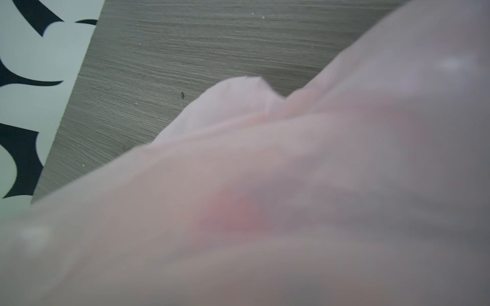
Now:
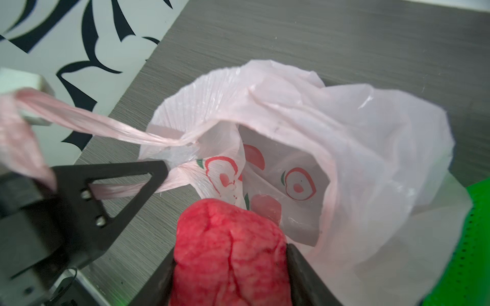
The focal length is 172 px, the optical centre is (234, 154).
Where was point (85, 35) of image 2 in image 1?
out of view
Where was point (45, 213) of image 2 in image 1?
out of view
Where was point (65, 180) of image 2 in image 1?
moved
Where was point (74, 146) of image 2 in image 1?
[27, 196]
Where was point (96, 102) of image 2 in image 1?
[36, 133]
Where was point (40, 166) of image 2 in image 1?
out of view
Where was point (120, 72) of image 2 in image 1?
[59, 82]
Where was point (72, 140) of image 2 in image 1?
[17, 192]
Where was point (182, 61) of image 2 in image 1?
[130, 45]
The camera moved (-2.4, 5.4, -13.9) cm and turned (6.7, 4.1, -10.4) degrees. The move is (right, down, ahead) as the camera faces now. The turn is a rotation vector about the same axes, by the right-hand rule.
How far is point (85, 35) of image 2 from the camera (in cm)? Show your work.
Match in image 1: out of view, so can't triangulate
Depth ≈ 36.1 cm
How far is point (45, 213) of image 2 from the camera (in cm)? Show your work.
Match in image 1: out of view, so can't triangulate
Depth ≈ 10.1 cm
